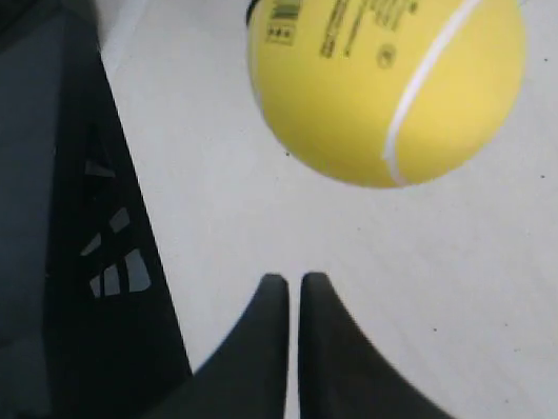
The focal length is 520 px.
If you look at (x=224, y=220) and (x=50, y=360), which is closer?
(x=224, y=220)

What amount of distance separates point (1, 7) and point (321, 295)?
30.8 cm

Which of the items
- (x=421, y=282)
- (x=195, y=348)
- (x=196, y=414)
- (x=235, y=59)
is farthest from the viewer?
(x=235, y=59)

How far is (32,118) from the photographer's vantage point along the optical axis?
318mm

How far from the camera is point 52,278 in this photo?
1.139ft

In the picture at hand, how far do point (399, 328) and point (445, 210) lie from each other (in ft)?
0.139

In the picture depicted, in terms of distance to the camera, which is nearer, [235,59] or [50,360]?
[235,59]

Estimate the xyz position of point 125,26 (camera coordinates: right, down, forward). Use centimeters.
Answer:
(-9.1, -10.9, 30.7)

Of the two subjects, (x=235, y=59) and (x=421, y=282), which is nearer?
(x=421, y=282)

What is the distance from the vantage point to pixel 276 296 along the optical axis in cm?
10.4

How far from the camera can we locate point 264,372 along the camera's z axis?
0.257 ft

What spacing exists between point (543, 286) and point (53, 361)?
297 mm

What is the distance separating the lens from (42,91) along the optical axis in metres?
0.314

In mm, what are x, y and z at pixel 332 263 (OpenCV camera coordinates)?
(20, 20, 192)

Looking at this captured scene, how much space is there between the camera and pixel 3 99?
324 mm

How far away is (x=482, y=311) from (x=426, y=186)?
0.146 feet

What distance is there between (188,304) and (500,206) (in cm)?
13.0

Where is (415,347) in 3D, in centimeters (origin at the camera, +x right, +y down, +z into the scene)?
(4.4, 4.4, 16.9)

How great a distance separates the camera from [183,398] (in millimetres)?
71

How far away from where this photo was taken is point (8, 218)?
1.089ft

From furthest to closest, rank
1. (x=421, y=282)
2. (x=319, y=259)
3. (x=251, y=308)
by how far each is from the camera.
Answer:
(x=319, y=259)
(x=421, y=282)
(x=251, y=308)

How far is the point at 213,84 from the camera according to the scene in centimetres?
25.2

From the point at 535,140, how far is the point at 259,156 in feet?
0.357
